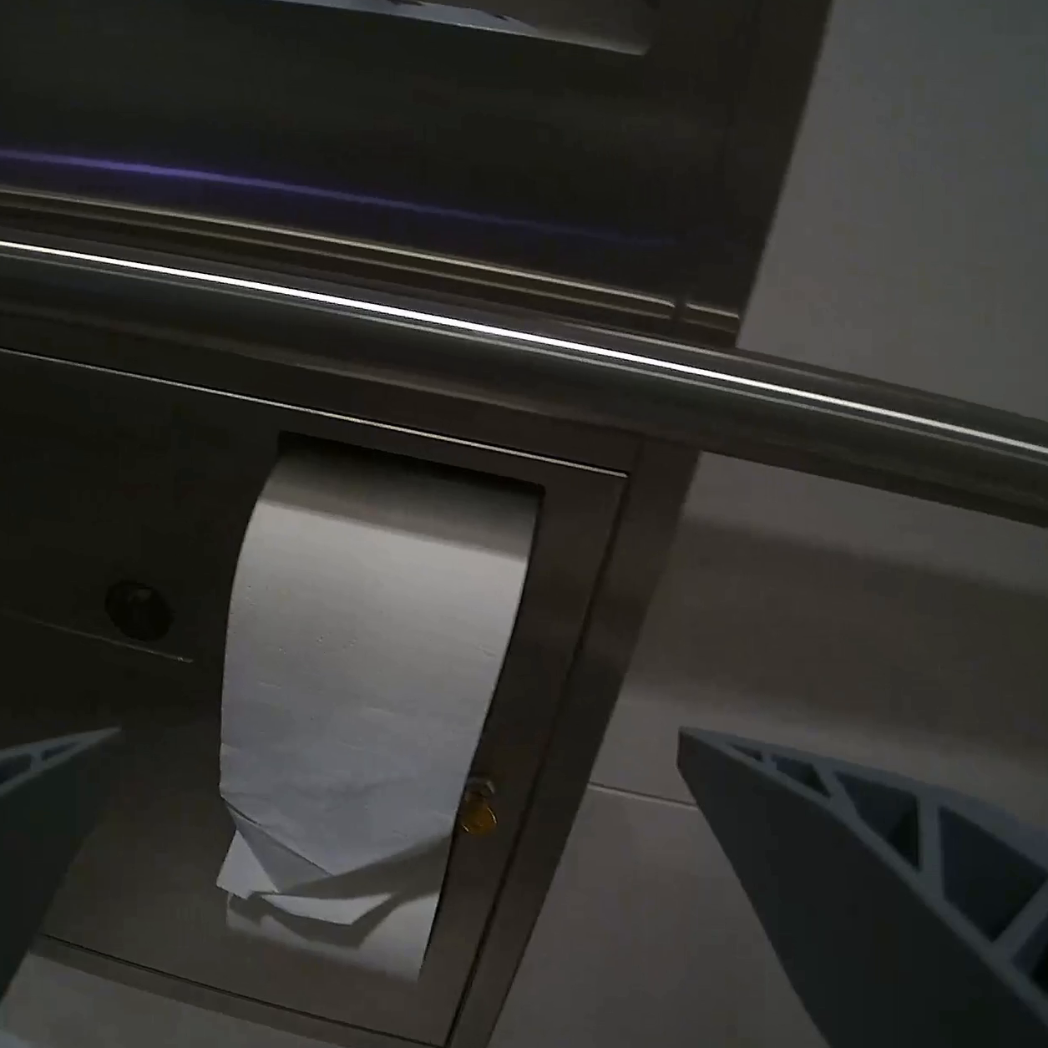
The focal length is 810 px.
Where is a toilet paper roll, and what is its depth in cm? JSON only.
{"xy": [401, 731], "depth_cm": 35.4}
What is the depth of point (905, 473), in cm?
26.8
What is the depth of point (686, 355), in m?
0.276
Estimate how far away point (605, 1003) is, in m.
0.504
